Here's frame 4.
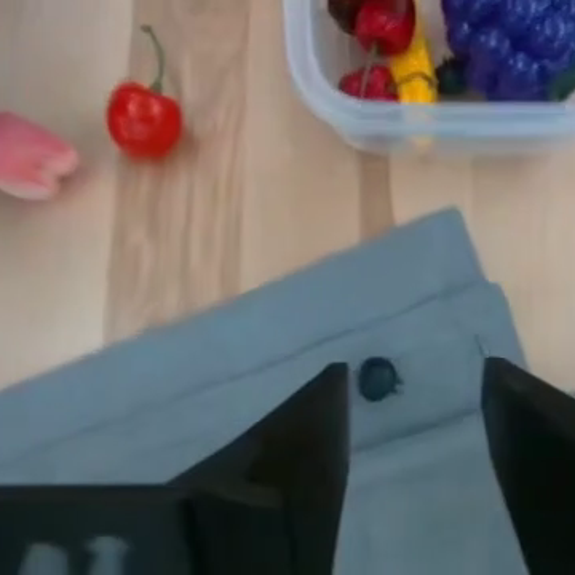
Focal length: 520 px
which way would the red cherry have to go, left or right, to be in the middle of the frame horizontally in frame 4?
right
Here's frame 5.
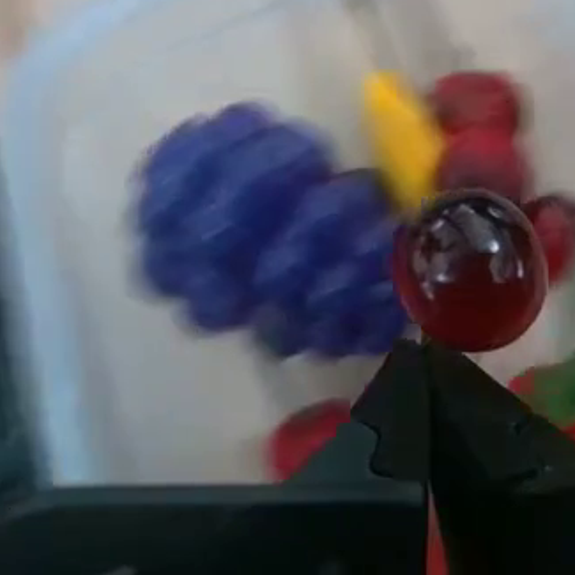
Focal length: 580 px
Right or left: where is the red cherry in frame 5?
right
